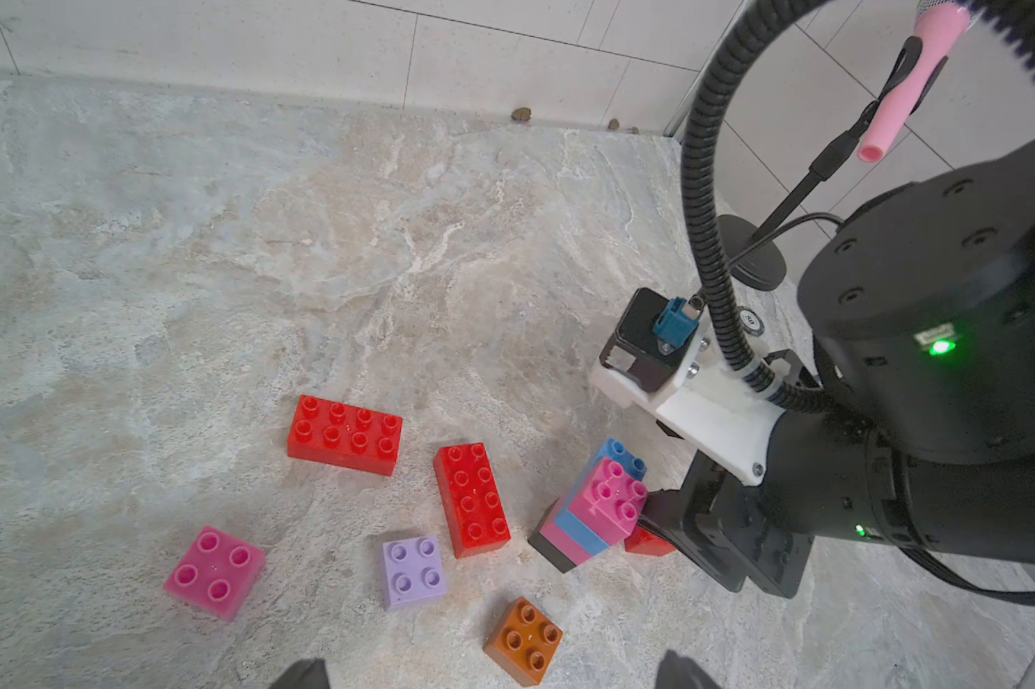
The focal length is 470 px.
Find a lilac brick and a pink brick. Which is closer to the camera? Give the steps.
Lilac brick: pixel (414, 573), depth: about 24.9 cm
Pink brick: pixel (210, 582), depth: about 21.7 cm
Compare the depths: 21.7 < 24.9
Closer: pink brick
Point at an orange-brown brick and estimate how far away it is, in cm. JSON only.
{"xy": [521, 645], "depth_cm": 24.9}
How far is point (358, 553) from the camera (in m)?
0.262
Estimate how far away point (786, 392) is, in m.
0.202
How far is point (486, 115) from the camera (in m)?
0.555
